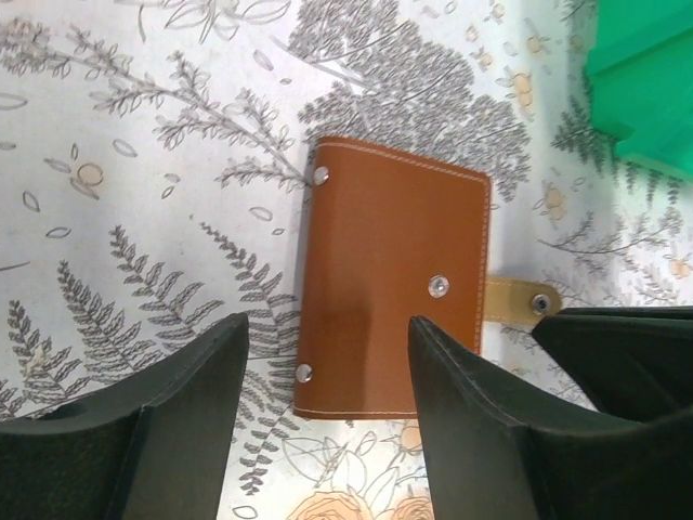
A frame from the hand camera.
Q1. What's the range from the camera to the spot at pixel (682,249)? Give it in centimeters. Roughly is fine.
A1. That's 29 centimeters.

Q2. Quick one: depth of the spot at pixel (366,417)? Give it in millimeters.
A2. I'd say 171 millimeters.

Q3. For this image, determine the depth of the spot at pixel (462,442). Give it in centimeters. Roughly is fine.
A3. About 9 centimeters.

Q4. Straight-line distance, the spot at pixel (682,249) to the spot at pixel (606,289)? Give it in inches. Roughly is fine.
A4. ~3 inches

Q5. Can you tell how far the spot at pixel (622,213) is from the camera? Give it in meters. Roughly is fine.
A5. Roughly 0.26 meters.

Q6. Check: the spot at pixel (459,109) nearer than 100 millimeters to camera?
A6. no

